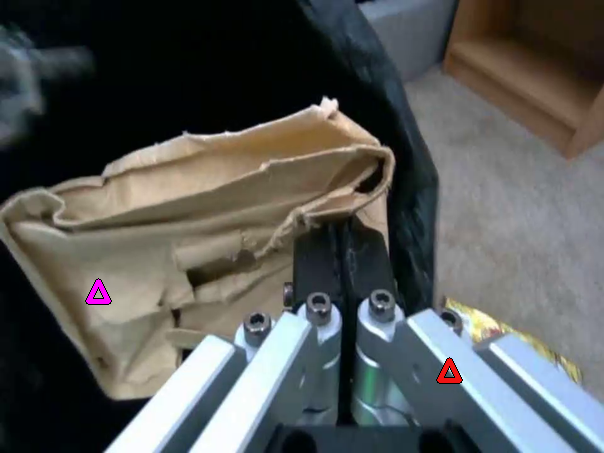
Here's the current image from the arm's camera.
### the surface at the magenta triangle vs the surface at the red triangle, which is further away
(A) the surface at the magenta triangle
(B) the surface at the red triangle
A

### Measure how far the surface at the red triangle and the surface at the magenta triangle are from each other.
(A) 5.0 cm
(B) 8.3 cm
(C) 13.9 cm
C

